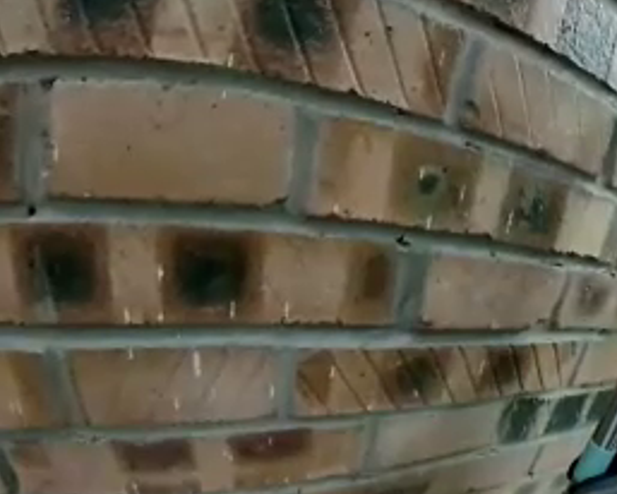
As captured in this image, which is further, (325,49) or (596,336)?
(596,336)

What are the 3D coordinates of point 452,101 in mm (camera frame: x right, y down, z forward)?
(68, -77, 177)

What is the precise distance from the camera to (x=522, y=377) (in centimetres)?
23.4

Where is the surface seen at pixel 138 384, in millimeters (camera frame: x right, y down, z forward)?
(-95, 68, 194)

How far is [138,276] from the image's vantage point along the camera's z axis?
181mm

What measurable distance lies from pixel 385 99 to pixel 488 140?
62 mm

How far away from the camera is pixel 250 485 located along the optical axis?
22.2 centimetres

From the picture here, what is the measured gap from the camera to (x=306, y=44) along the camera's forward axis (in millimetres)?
164

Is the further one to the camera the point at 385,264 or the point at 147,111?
the point at 385,264

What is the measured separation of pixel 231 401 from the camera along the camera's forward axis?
0.204 metres

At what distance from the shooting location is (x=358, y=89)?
17.1cm

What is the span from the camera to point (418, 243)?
0.639 ft

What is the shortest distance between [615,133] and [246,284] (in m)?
0.252

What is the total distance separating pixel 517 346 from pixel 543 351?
0.032m

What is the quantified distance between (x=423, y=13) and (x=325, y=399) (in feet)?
0.711

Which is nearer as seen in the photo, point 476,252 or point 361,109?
point 361,109

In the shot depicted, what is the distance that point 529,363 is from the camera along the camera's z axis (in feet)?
0.761

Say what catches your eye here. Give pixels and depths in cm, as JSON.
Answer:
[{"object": "brick wall", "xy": [164, 142], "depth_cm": 16.8}]
